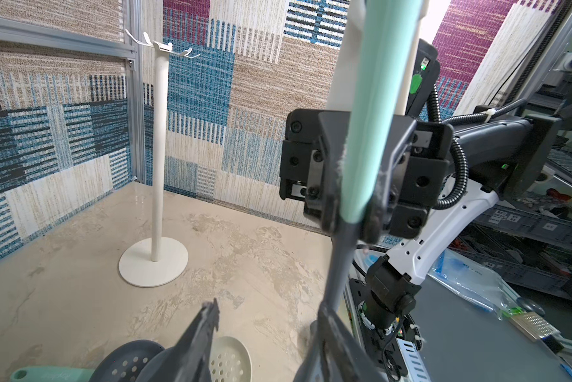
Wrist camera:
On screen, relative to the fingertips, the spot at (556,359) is lower.
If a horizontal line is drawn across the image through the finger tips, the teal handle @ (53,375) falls below it.
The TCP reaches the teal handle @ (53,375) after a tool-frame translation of 28.8 cm to the left, 25.3 cm down and 9.1 cm forward.
